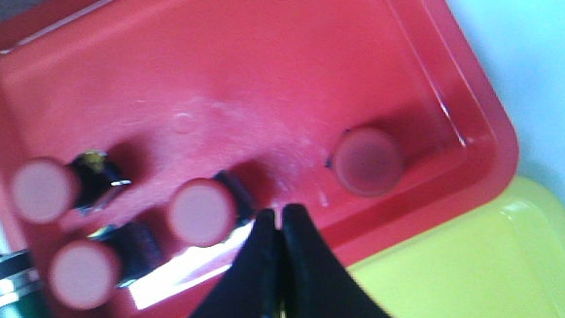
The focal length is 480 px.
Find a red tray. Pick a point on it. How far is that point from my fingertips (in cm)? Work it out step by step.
Where the fingertips would meet: pixel (289, 245), depth ≈ 11.7 cm
Red tray: pixel (309, 30), depth ≈ 33.5 cm
Forward = object depth - fingertip depth = 33.5 - 11.7 = 21.8 cm
Right of the fingertips ≈ 2.0 cm
Down from the fingertips ≈ -9.0 cm
Distance = sqrt(forward^2 + right^2 + down^2) = sqrt(21.8^2 + 2.0^2 + (-9.0)^2) = 23.7 cm
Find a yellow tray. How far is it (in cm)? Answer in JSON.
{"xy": [492, 285], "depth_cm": 31.1}
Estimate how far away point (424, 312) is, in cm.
31.5
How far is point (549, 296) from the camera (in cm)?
30.6
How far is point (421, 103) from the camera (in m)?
0.324
